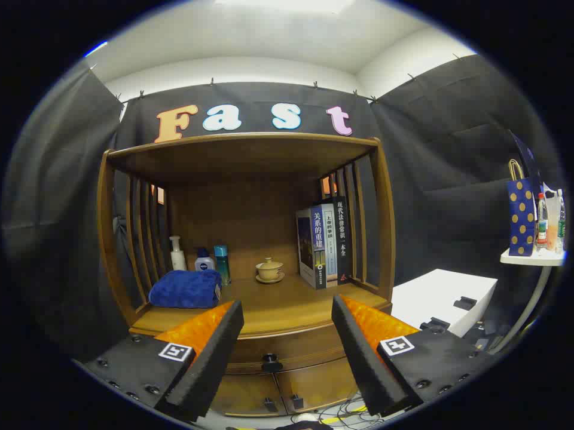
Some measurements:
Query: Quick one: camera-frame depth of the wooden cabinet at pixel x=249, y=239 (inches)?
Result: 27.3
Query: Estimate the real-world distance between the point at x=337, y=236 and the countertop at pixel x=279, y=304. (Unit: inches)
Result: 10.5
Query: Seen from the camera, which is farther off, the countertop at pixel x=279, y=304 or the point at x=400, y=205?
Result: point at x=400, y=205
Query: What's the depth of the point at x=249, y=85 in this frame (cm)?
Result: 125.2
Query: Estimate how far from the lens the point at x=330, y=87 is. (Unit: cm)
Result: 148.1
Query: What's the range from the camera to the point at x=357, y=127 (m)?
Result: 1.434
